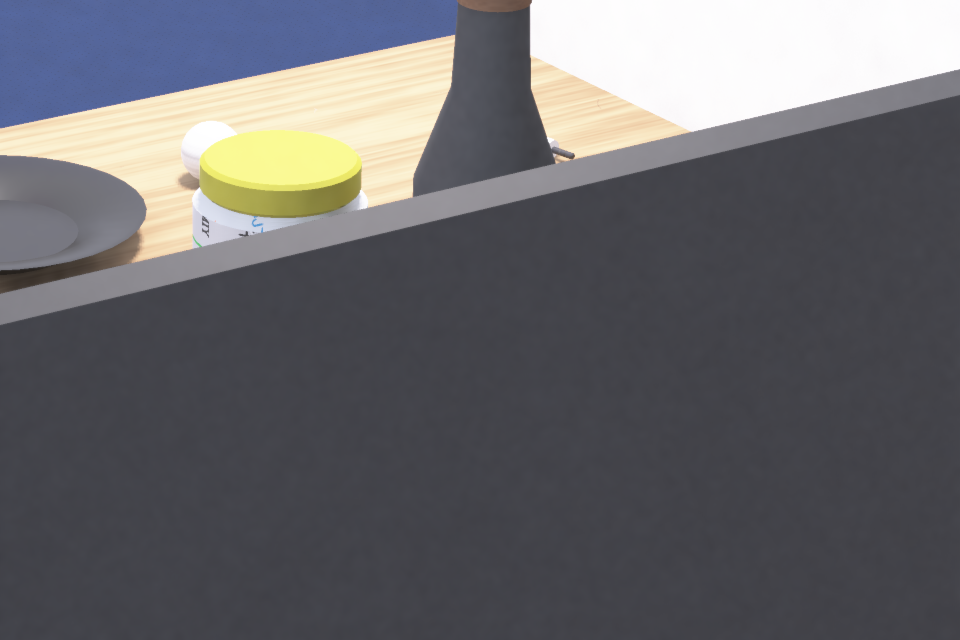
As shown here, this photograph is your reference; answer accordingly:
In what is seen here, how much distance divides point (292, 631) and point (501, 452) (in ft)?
0.30

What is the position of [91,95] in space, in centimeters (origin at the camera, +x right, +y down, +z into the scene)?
(-41.3, -23.9, 394.0)

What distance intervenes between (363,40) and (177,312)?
9.968 ft

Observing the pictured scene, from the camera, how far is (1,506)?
1097 mm

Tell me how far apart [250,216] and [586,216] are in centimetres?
37.9

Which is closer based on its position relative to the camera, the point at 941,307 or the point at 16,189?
the point at 941,307

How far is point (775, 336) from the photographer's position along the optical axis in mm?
1270

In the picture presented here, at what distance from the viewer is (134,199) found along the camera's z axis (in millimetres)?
1792

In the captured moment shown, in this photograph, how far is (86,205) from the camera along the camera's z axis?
1.80 m

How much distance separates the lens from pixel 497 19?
1.45 m

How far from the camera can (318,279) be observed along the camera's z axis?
3.739 ft

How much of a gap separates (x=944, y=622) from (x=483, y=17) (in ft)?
0.97

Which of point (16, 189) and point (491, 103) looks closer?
point (491, 103)

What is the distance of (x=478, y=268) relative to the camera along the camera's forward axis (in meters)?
1.18

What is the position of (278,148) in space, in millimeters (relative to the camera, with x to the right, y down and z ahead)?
(-86, -73, 1585)

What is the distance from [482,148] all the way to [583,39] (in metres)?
0.55

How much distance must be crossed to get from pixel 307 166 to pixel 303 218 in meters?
0.03

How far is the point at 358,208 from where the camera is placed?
5.161 ft

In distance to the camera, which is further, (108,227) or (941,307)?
(108,227)

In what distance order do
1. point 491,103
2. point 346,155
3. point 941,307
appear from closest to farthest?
1. point 941,307
2. point 491,103
3. point 346,155

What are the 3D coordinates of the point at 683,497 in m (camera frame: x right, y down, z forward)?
(0.070, 0.061, 1.270)

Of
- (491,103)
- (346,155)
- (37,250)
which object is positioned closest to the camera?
(491,103)

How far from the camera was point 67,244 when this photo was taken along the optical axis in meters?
1.76
